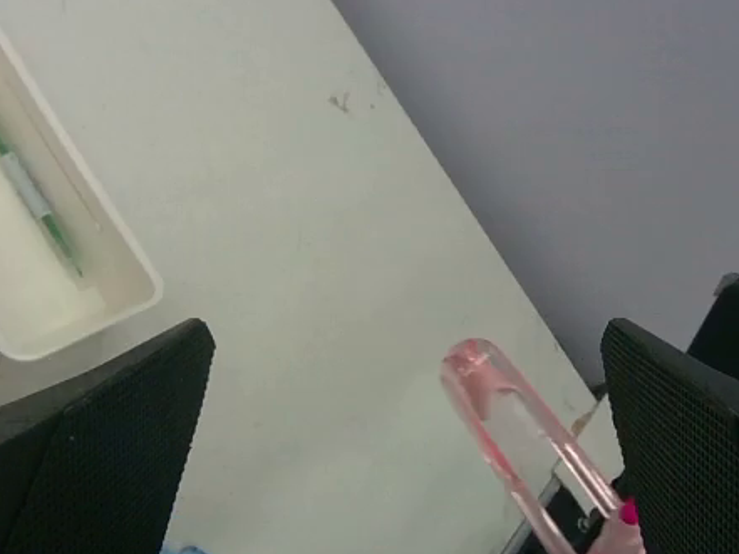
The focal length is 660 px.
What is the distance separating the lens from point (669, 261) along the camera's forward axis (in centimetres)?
68.8

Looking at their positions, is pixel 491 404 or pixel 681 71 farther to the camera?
pixel 681 71

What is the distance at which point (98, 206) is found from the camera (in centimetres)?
41.7

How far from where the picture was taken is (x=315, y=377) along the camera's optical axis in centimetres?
52.9

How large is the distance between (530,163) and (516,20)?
16.0cm

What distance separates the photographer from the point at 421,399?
58.4 centimetres

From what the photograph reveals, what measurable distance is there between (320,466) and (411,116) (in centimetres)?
48.6

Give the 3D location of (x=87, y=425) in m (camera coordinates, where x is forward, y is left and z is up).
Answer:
(0.106, 0.043, -0.023)

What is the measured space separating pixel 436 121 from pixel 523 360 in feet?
1.036

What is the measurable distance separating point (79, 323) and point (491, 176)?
0.510 m

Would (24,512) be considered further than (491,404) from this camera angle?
No

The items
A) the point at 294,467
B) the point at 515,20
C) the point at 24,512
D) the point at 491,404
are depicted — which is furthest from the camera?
the point at 515,20

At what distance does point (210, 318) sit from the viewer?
49.6cm

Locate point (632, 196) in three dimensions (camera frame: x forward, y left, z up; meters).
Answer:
(0.689, -0.288, 0.088)

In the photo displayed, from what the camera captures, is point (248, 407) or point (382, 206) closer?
point (248, 407)

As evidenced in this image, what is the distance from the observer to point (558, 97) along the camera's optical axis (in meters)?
0.702

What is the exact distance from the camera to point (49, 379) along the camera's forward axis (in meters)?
0.414

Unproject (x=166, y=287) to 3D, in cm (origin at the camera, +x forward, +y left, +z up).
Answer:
(48.7, 14.5, -0.7)

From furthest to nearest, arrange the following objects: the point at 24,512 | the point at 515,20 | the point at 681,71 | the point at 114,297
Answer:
the point at 515,20 > the point at 681,71 > the point at 114,297 > the point at 24,512

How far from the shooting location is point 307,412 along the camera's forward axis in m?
0.509

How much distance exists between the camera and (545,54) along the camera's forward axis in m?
0.696

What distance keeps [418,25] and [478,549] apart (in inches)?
22.96
